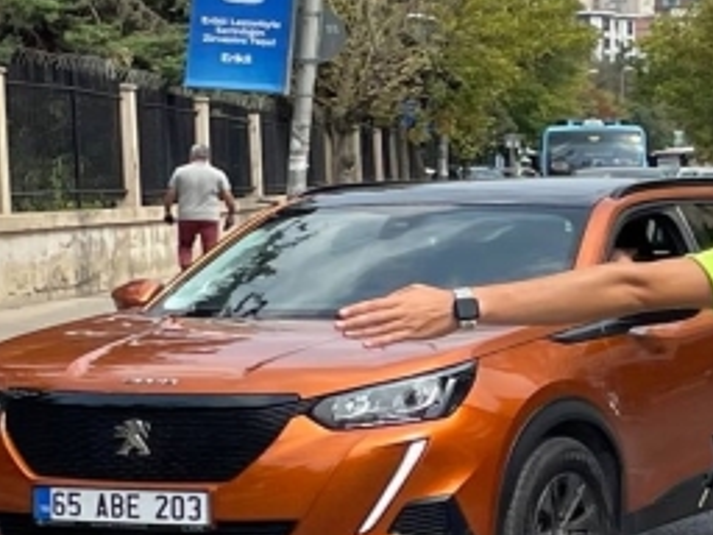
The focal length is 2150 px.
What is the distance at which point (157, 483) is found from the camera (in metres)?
6.70

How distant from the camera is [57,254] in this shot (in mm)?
25631

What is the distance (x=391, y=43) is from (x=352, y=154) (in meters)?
4.17

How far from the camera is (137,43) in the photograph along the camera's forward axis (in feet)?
110

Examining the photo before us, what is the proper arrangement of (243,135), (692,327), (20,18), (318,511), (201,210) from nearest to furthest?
(318,511), (692,327), (201,210), (20,18), (243,135)

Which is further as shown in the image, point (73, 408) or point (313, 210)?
point (313, 210)

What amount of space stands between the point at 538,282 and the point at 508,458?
3225mm

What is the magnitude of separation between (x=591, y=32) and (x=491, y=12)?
405 inches

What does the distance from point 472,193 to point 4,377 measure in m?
2.13

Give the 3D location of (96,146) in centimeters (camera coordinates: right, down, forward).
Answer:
(-339, -158, 2818)

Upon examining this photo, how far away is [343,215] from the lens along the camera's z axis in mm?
8278

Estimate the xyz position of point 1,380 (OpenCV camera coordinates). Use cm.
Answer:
(-116, 37, 707)

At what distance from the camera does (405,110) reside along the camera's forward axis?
153 feet

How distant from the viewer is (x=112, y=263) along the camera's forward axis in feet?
91.3

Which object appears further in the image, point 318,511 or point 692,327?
point 692,327

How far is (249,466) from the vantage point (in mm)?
6599

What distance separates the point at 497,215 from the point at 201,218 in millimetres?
15891

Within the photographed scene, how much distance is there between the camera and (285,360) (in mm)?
6795

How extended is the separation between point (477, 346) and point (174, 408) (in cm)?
99

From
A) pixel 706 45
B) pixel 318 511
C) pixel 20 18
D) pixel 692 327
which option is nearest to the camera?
pixel 318 511

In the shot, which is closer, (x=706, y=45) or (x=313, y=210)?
(x=313, y=210)

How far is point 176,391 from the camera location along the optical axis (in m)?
6.67

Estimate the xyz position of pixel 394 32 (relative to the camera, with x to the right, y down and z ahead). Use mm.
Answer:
(860, -5358, 49030)
